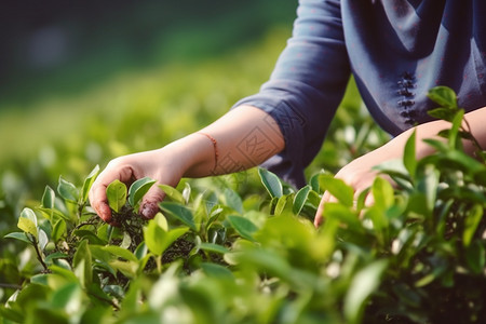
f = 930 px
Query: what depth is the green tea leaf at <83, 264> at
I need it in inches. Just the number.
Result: 41.9
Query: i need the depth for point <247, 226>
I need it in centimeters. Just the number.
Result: 107.3
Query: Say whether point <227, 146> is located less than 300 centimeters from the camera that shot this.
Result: yes
